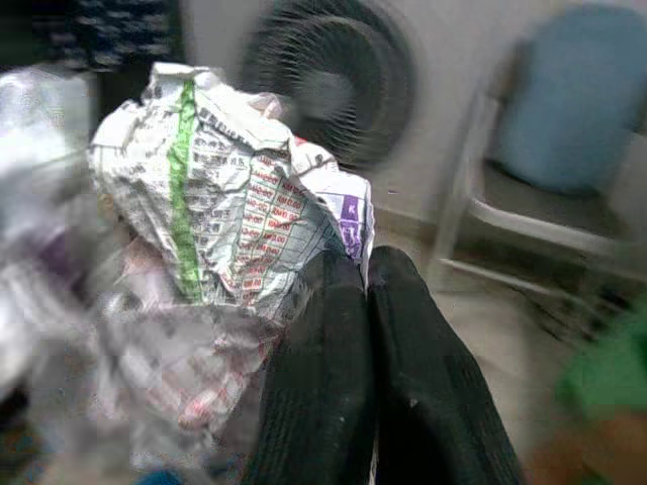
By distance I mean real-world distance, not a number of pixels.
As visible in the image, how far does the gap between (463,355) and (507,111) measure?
109.6 centimetres

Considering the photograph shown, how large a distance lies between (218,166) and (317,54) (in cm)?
49.0

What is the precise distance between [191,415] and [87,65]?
1.060 meters

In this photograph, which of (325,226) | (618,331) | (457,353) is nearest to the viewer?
(457,353)

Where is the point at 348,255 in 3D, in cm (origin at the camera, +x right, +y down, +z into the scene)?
(0.6, 0.3, 9.2)

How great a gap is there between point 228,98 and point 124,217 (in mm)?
41

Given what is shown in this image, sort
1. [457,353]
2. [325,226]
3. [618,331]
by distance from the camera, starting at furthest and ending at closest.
[618,331] → [325,226] → [457,353]

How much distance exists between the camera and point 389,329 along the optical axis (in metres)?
0.067

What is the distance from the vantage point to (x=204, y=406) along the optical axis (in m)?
0.095

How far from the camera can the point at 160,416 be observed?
98 millimetres

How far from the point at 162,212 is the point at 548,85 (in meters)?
1.067

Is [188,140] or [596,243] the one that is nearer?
[188,140]

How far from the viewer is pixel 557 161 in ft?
3.179

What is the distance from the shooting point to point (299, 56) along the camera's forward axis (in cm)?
53.9

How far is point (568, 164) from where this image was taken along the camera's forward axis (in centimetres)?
96.6

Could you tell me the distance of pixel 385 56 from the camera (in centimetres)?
53.3

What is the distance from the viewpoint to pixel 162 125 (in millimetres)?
104

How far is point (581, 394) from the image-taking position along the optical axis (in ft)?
2.911

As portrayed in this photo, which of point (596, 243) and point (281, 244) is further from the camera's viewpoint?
point (596, 243)

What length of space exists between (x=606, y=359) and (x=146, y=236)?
3.316ft

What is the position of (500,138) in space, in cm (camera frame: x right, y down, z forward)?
(45.2, -25.9, 103.9)

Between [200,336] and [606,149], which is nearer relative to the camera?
[200,336]

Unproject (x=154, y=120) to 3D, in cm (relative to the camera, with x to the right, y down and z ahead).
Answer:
(-4.3, -3.1, 10.5)
